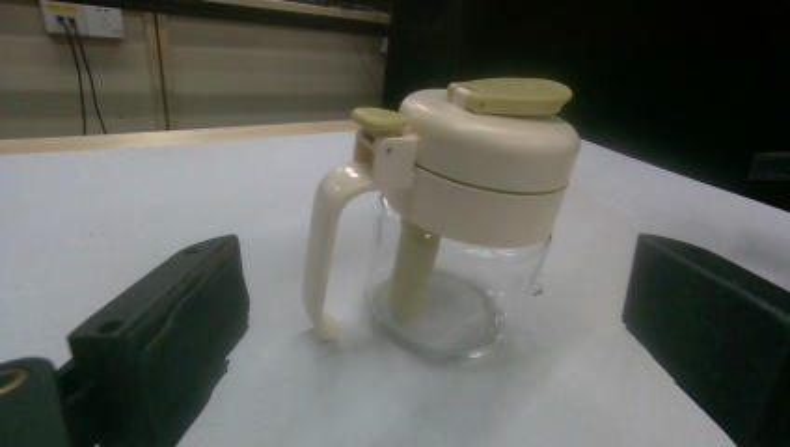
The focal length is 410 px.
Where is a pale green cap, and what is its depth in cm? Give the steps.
Position in the image: (511, 94)
Edges: (448, 97), (571, 97)
Size in pixels = 571 - 448 = 123 px
Real size ≈ 5.1 cm
Distance = focal length * real size / size in pixels = 410 * 5.1 / 123 = 17.0 cm
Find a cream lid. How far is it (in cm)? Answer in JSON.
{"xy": [494, 155], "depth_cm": 14.7}
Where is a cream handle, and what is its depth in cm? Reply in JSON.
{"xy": [328, 244], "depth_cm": 16.6}
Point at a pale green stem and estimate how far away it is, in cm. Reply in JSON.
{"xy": [410, 270], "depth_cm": 18.2}
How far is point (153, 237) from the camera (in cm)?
24.8
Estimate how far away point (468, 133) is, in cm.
14.8
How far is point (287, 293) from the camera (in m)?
0.23
